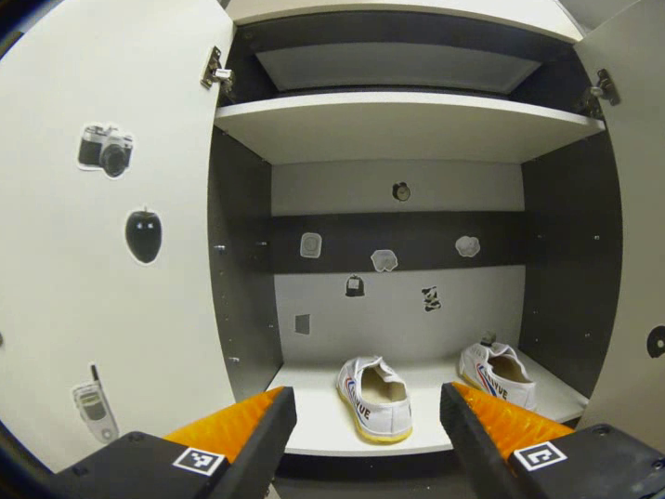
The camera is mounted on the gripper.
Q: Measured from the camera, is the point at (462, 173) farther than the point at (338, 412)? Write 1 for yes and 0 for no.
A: 1
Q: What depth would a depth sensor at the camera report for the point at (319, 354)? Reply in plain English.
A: The depth is 56.0 centimetres.
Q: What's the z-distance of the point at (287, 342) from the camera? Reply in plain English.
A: About 56.3 centimetres.
